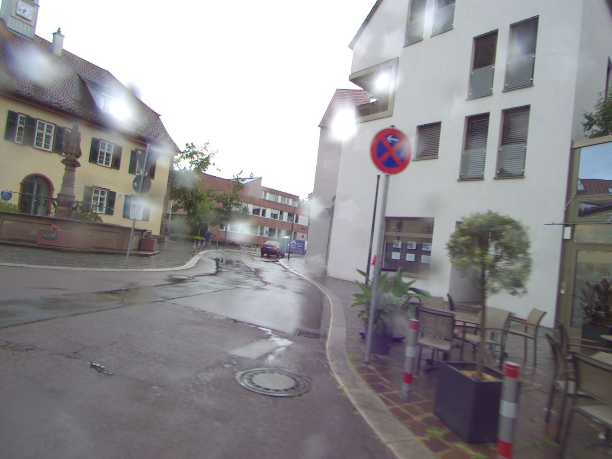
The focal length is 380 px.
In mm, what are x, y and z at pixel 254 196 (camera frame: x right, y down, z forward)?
(-9239, -5748, 68881)

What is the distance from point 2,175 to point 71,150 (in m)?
8.70

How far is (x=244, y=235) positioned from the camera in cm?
6275

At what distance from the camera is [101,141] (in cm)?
2590

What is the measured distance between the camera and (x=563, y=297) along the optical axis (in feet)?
34.8

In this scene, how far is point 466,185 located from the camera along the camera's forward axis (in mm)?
13239

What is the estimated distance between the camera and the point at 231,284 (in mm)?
11222

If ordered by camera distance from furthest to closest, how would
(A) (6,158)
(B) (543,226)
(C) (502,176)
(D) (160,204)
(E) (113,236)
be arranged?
(D) (160,204) → (A) (6,158) → (E) (113,236) → (C) (502,176) → (B) (543,226)

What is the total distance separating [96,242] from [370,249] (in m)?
10.6

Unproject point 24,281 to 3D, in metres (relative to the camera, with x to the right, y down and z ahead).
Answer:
(-5.47, 0.98, 7.69)

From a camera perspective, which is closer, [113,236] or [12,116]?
[113,236]

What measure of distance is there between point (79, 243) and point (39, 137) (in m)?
18.0

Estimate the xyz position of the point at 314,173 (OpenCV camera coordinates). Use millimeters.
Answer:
(760, -4363, 31092)

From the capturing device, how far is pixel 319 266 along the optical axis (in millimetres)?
25890

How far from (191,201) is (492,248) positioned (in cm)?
3926

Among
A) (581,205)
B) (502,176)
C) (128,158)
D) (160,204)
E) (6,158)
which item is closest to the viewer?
(581,205)

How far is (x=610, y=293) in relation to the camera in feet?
26.5

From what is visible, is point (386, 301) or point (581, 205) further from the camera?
point (581, 205)

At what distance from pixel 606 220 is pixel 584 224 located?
112 cm

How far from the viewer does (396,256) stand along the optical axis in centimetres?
1569

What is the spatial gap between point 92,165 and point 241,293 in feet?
67.9

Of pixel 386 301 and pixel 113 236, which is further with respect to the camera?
pixel 113 236

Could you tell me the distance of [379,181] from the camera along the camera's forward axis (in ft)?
52.6
